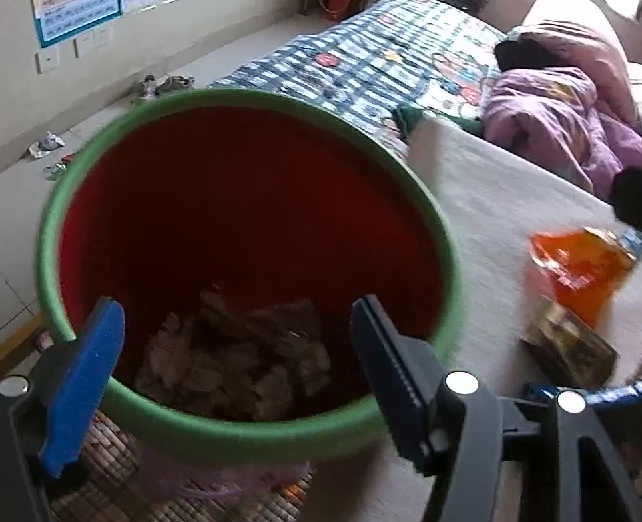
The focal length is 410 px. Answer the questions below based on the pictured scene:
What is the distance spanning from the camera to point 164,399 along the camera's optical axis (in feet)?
1.032

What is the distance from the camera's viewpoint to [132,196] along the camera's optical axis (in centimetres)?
26.1

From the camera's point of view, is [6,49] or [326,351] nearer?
[326,351]

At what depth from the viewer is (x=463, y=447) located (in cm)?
6.5

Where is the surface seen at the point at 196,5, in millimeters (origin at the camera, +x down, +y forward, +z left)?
(-1203, 1592, 550)

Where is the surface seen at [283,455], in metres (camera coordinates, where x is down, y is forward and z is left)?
(0.076, 0.146, 0.011)

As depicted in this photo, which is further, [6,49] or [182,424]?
[6,49]

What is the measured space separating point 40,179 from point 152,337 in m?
1.218

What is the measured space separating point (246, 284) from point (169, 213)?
0.111 m

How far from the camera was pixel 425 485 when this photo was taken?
198 mm

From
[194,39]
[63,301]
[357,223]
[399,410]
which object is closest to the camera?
[399,410]

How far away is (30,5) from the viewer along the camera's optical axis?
876mm

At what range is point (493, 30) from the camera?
178.3 centimetres

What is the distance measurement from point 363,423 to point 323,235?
0.190 m

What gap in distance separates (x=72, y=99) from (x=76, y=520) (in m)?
1.484

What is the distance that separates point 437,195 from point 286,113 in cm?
14.5

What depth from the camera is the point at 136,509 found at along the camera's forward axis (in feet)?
1.479

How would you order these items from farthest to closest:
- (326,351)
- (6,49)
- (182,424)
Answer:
(6,49) → (326,351) → (182,424)

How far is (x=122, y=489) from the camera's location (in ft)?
1.505

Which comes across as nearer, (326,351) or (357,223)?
(357,223)

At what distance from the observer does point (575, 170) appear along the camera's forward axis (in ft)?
2.703

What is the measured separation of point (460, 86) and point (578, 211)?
1026mm

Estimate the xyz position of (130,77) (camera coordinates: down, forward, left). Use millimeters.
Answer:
(-794, 1515, 816)
